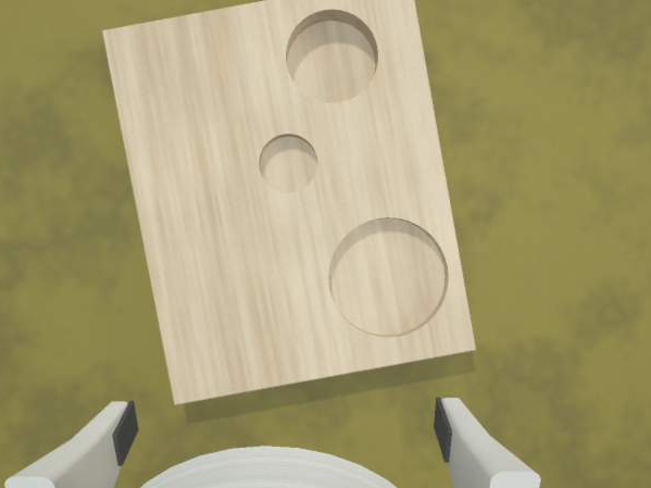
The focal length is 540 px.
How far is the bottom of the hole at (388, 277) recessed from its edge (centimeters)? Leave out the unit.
0.6

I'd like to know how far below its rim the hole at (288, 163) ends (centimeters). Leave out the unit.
0.6

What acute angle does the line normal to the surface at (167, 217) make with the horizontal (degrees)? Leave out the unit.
90

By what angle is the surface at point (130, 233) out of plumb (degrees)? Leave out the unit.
90

